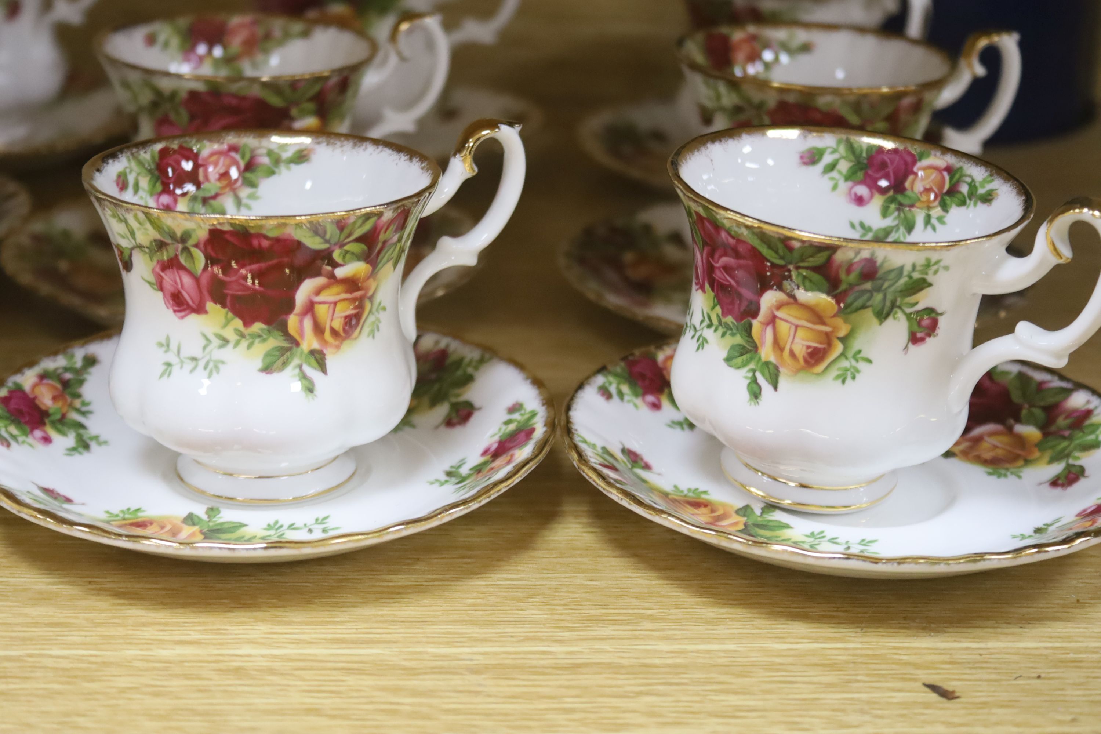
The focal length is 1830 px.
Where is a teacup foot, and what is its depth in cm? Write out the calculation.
Location: (264, 485)
Edge pixels: (181, 481), (355, 472)
Apparent span = √((355 − 181)² + (481 − 472)²) = 174 px
Actual span ≈ 4.3 cm
Distance from the camera = focal length × actual span ÷ apparent span = 1830 × 4.3 ÷ 174 = 45.2 cm
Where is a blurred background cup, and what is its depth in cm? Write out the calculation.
Location: (840, 79)
Edge pixels: (682, 66), (1015, 89)
Apparent span = √((1015 − 682)² + (89 − 66)²) = 334 px
Actual span ≈ 10.3 cm
Distance from the camera = focal length × actual span ÷ apparent span = 1830 × 10.3 ÷ 334 = 56.4 cm
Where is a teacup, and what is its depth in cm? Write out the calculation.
Location: (275, 295)
Edge pixels: (163, 443), (480, 120)
Apparent span = √((480 − 163)² + (443 − 120)²) = 453 px
Actual span ≈ 10.9 cm
Distance from the camera = focal length × actual span ÷ apparent span = 1830 × 10.9 ÷ 453 = 44.0 cm
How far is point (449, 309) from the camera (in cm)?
57.1
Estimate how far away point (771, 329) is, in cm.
43.8
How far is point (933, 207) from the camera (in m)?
0.472
